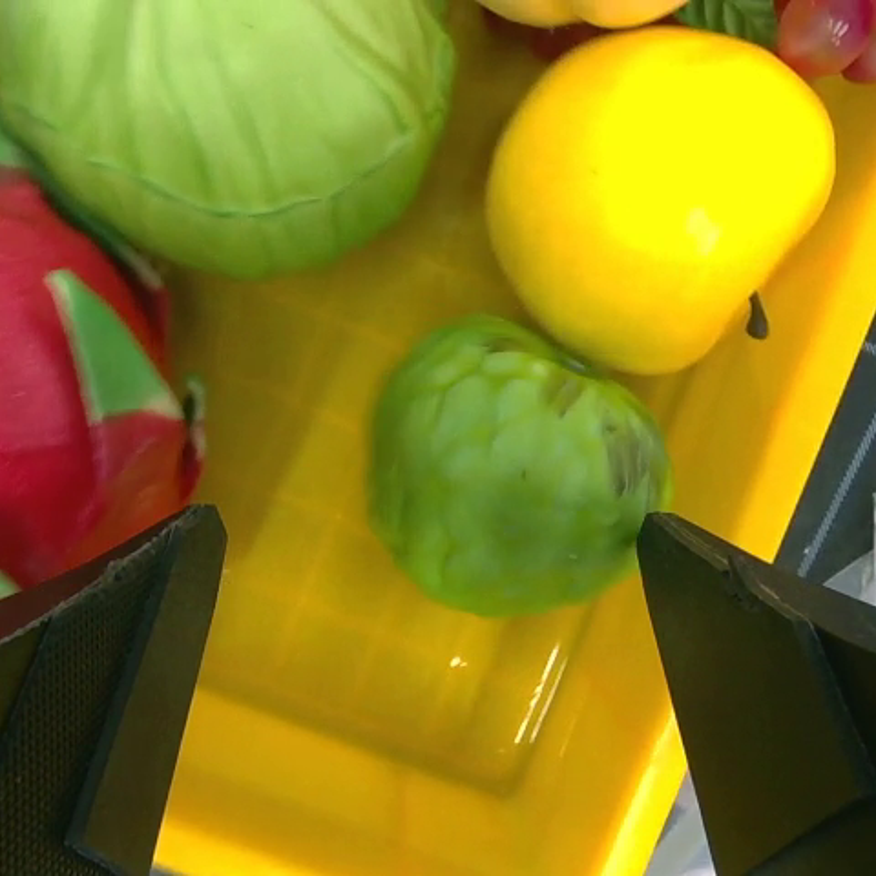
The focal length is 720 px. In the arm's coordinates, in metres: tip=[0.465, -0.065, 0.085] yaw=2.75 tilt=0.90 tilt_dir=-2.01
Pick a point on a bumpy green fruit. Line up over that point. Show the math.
Bumpy green fruit: at (521, 473)
Going straight down, the gripper lands at: (429, 527)
Error right in the image ~ 0.018 m
Error up in the image ~ 0.012 m
Image right, in the arm's axes = (cos(yaw), sin(yaw)) = (cos(2.75), sin(2.75)) = (-0.924, 0.382)
Image up, in the arm's axes = (-sin(yaw), cos(yaw)) = (-0.382, -0.924)
Move = error right * image right + error up * image up = 0.018 * (-0.924, 0.382) + 0.012 * (-0.382, -0.924) = (-0.021, -0.004) m
Goal = tip + move = (0.465, -0.065) + (-0.021, -0.004) = (0.444, -0.069) m
Length of the move = sqrt((-0.021)**2 + (-0.004)**2) = 0.021 m
Already lined up (within 0.02 m)? 0.021 >= 0.02, so no
